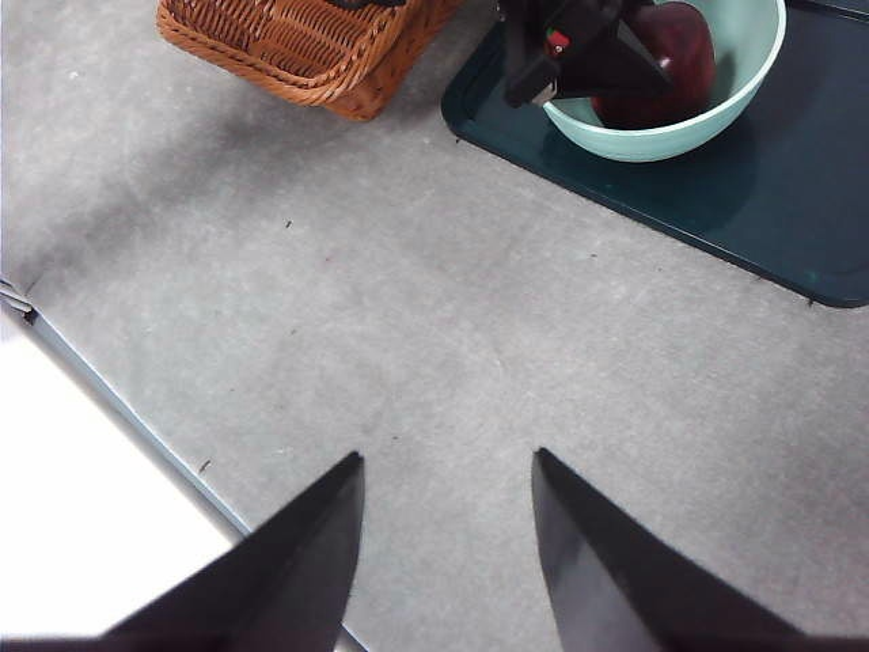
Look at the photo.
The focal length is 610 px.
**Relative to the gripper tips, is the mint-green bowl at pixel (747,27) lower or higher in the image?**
Higher.

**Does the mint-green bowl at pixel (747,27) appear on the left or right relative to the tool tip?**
Right.

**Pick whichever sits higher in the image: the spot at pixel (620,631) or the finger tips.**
The finger tips.

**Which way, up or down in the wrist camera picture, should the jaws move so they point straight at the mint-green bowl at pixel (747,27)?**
Up.

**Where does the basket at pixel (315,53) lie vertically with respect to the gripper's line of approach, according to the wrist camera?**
9.3 cm up.

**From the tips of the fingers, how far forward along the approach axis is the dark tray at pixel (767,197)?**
20.4 cm.

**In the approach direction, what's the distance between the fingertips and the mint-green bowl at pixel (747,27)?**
22.5 cm.

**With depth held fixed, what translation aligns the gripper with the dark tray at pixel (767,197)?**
16.0 cm right and 2.0 cm up.

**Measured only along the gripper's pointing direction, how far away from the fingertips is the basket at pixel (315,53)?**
37.2 cm.

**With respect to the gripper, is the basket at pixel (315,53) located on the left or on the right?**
Left.

